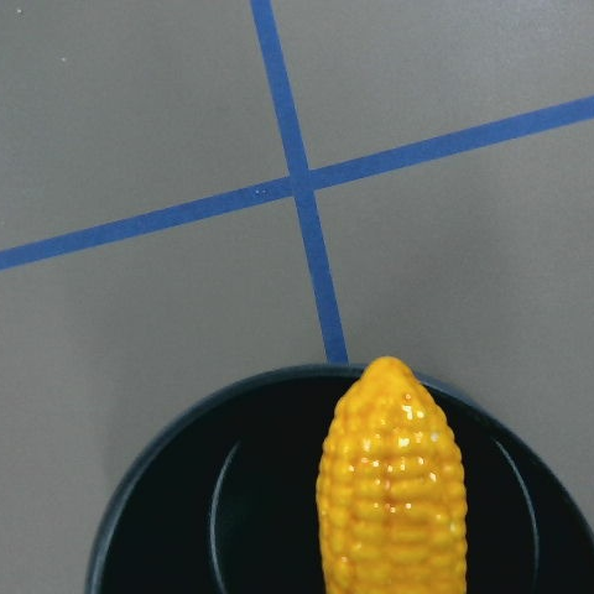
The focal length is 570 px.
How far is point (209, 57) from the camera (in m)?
0.289
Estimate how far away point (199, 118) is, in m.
0.288
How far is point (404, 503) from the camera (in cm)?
13.9
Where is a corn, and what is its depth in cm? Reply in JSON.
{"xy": [391, 489], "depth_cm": 13.9}
